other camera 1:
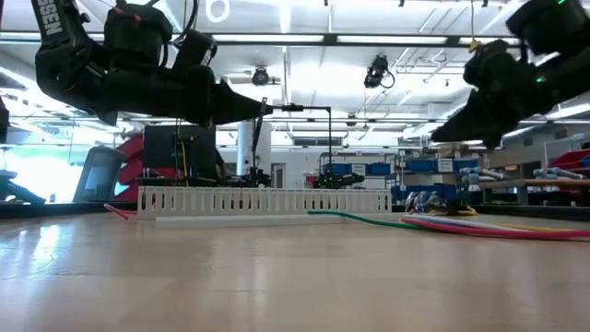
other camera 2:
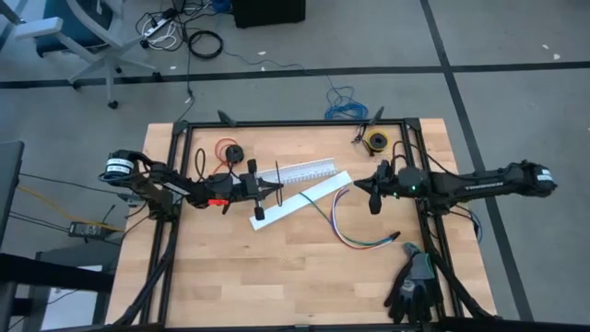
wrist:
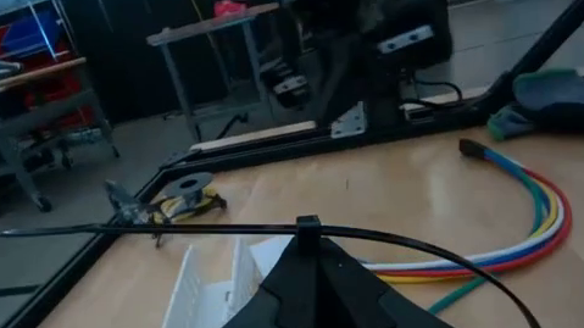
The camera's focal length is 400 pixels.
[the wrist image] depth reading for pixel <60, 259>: 2189 millimeters
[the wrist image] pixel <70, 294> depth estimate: 407 millimeters
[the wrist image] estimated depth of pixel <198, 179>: 534 millimeters
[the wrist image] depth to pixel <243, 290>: 293 millimeters
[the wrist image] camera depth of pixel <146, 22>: 4403 millimeters
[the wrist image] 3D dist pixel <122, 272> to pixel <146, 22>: 4549 millimeters
